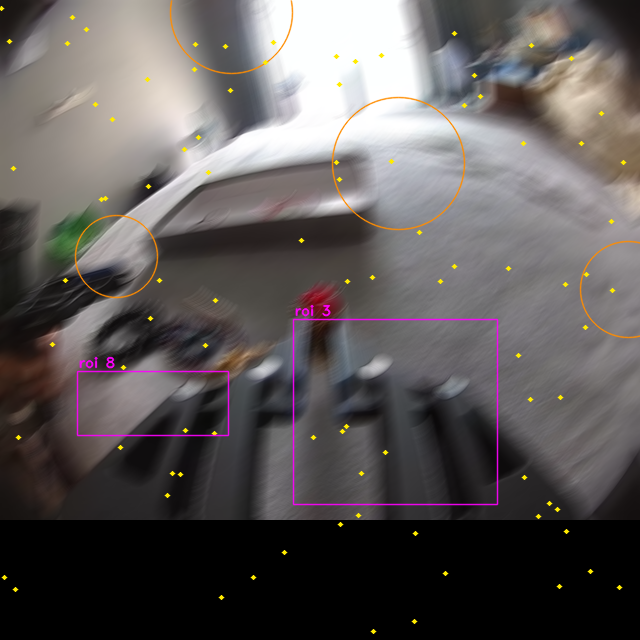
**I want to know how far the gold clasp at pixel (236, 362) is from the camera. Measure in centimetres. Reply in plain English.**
Roughly 15.2 cm.

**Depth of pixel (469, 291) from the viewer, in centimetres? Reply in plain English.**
Approximately 16.6 cm.

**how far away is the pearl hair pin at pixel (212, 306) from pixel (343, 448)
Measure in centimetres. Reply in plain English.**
~15.5 cm

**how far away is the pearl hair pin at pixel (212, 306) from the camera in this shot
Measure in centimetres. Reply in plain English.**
Close to 19.9 cm.

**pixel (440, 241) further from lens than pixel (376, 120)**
No.

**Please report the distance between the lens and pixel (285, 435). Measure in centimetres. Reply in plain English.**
The depth is 11.2 cm.

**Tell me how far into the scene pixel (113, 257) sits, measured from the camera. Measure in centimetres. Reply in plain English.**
33.7 cm or so.

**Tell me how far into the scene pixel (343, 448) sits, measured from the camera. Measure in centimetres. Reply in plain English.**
Depth: 10.2 cm.

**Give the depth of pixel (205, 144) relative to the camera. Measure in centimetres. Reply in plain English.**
Roughly 166.2 cm from the viewpoint.

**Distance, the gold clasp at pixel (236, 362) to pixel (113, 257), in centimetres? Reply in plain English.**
Around 37.7 cm, point to point.

